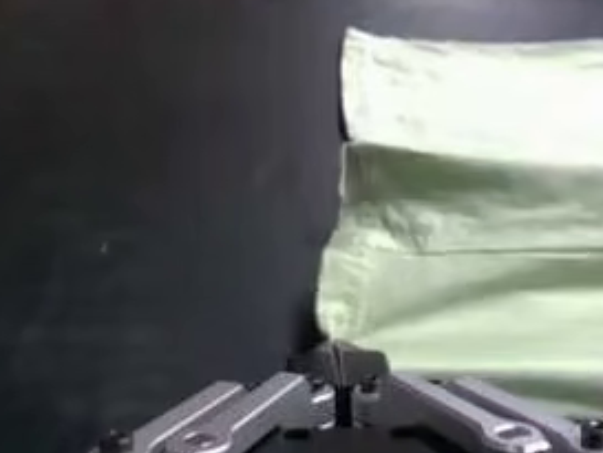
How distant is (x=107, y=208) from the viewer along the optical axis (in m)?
0.29

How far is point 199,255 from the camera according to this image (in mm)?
271

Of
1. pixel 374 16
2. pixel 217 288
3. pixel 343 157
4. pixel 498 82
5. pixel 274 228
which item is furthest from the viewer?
pixel 374 16

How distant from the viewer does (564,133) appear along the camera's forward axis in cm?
36.6

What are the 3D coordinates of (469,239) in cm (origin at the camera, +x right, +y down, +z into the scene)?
(6.5, 0.5, 28.0)

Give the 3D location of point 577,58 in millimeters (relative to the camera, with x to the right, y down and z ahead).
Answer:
(173, -105, 448)

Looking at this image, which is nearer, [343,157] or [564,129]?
[343,157]

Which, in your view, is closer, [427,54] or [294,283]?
[294,283]

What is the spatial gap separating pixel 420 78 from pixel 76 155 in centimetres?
19.8

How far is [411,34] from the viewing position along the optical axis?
488 mm

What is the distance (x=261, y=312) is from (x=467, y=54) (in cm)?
27.2

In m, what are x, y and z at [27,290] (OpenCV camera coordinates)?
(-0.094, 0.022, 0.251)

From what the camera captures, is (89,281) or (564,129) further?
(564,129)

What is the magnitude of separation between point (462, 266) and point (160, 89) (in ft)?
0.69

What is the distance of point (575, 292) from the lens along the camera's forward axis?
257 mm

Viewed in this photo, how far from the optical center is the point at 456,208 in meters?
0.30

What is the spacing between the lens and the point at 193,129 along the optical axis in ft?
1.18

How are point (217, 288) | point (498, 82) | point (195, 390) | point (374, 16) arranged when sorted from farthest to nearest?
point (374, 16) → point (498, 82) → point (217, 288) → point (195, 390)

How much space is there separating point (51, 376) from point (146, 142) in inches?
6.00

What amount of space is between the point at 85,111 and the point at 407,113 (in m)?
0.17

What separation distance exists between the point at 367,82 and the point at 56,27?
21.7 cm

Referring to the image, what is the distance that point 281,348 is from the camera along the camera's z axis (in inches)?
9.18

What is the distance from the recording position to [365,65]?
0.42 m
